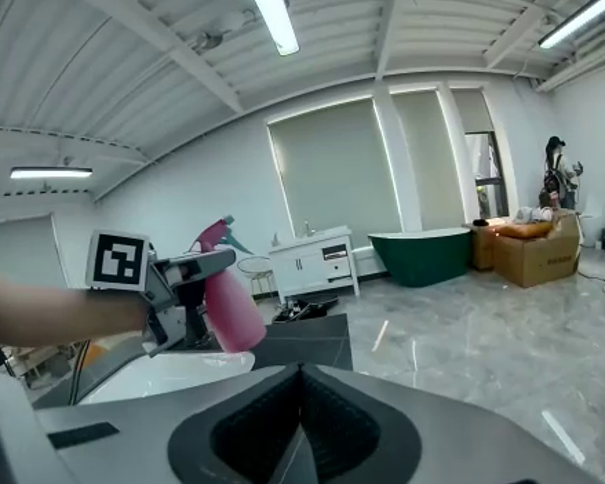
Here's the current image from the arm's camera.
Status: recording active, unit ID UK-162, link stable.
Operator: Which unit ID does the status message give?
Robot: UK-162
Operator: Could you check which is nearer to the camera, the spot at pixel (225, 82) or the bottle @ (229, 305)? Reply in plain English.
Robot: Pretty sure it's the bottle @ (229, 305).
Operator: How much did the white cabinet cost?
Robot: Can't tell from the photo.
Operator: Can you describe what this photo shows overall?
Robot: A bright room with white walls, a white beamed ceiling and a shiny marble-look floor is seen through a wide-angle camera. On the left, an arm with a gripper device and a square black-and-white marker holds a pink object with a trigger top. Further back are a white cabinet, a dark green bathtub, cardboard boxes and a person in a dark cap.
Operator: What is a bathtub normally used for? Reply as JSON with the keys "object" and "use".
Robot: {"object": "bathtub", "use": "holding water for bathing"}
